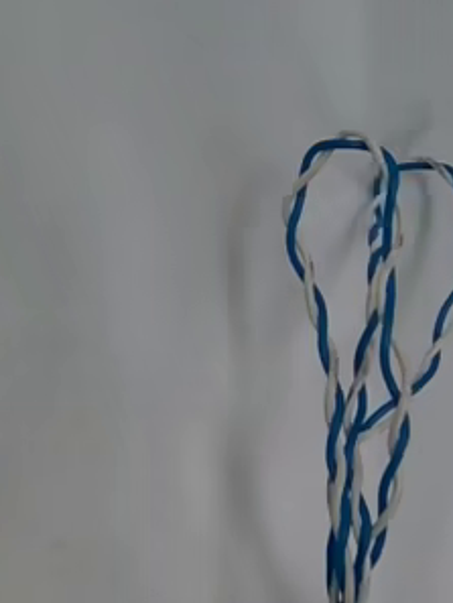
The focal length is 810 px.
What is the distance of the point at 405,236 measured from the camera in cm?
13.5

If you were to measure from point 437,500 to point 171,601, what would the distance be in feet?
0.182

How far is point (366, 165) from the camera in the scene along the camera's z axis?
130 millimetres

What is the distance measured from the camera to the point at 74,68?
4.74 inches

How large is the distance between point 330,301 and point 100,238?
0.040 m

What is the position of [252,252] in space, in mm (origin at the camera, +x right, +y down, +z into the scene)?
(4, -8, 133)

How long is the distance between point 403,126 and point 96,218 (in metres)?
0.051

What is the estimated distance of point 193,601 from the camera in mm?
157

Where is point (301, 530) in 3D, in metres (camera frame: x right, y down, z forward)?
(0.014, 0.044, 0.154)

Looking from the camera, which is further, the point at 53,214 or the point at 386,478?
the point at 386,478

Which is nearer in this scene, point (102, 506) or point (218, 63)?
point (218, 63)

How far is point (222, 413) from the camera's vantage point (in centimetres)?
14.3

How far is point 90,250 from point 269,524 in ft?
0.208

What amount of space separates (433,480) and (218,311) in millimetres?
54

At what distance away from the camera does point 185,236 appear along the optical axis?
0.131 metres

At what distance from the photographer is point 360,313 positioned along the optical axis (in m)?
0.139

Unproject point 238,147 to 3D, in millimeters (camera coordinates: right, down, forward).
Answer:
(2, -24, 127)

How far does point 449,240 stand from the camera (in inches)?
5.35

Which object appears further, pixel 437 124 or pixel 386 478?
pixel 386 478

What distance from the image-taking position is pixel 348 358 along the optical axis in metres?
0.141
